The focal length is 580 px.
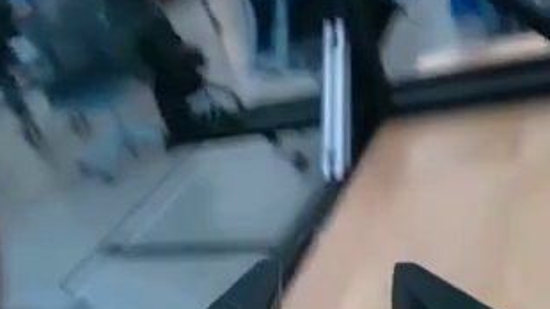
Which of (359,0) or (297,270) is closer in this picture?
(297,270)

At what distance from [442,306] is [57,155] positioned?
11.850 feet

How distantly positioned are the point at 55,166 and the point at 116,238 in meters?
1.316

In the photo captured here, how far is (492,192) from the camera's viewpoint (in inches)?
16.07

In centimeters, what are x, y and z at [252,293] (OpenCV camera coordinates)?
(-0.3, 2.1, 8.7)

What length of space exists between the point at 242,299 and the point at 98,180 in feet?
9.993

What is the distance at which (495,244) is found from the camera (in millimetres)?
355

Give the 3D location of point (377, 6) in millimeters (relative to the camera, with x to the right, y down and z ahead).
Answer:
(95, -136, 540)

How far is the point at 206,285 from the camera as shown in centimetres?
175.1

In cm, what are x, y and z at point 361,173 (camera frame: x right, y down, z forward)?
(7.6, 1.7, 50.5)

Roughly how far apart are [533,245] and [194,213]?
193.5 cm

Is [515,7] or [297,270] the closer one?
[297,270]

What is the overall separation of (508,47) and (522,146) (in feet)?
0.544

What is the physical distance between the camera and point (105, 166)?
3.142 metres

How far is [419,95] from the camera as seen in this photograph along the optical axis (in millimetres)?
555

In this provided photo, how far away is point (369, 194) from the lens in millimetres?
468

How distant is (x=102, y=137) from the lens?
3353 mm

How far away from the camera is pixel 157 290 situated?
1817 mm

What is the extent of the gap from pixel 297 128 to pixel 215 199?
168.5 cm

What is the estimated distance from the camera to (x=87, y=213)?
102.42 inches
